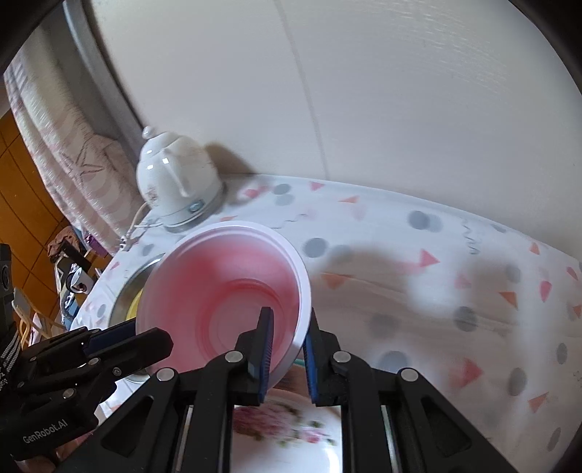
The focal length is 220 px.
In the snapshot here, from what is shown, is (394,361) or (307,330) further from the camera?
(394,361)

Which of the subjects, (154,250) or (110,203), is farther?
(110,203)

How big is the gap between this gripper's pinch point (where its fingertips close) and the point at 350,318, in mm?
98

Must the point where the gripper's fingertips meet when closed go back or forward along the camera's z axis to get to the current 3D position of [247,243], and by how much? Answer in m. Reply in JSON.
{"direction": "forward", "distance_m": 0.020}

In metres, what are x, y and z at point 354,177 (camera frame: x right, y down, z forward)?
(0.105, -0.120, 0.331)

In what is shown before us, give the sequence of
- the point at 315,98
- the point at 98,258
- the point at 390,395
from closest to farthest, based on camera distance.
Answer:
the point at 390,395 → the point at 315,98 → the point at 98,258

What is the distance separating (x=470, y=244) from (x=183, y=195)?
0.425 m

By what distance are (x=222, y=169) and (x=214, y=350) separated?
40.7 centimetres

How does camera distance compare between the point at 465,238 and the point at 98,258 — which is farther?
the point at 98,258

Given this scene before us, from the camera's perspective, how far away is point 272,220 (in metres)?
0.326

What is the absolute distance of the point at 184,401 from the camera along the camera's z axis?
63 mm

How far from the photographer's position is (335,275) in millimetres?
239

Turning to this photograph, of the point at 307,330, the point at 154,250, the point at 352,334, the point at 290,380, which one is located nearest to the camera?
the point at 307,330

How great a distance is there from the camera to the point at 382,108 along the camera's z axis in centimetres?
22.3

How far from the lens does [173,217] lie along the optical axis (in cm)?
36.2

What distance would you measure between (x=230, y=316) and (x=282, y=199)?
23.5 cm

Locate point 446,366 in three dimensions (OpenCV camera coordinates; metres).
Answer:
(0.140, 0.100, 0.142)

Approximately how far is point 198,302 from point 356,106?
289mm

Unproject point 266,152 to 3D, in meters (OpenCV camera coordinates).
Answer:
(-0.038, -0.178, 0.372)

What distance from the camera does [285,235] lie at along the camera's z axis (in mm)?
299

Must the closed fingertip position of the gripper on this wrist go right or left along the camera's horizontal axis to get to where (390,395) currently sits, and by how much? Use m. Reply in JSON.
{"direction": "right", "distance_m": 0.037}

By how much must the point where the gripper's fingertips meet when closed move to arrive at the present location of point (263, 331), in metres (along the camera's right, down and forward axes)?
(-0.012, 0.000, -0.031)

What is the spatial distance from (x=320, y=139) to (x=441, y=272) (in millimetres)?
248

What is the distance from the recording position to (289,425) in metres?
0.142

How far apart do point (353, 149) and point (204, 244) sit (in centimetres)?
25.4

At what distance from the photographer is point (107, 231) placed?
52.4cm

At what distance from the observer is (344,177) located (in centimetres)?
34.3
